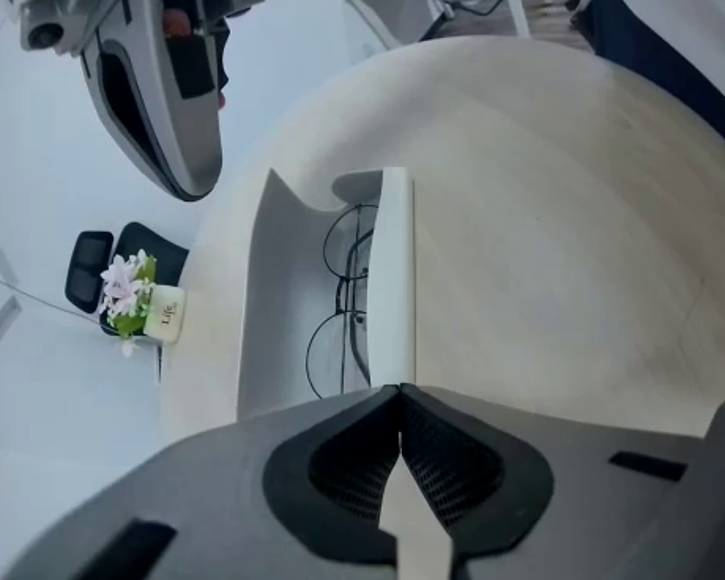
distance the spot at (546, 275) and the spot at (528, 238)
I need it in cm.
2.0
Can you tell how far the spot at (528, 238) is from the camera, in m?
0.098
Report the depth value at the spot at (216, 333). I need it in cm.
30.9
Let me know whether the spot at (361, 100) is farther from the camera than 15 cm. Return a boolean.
True
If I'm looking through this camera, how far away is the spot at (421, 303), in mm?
128
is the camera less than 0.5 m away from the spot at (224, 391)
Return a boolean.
True
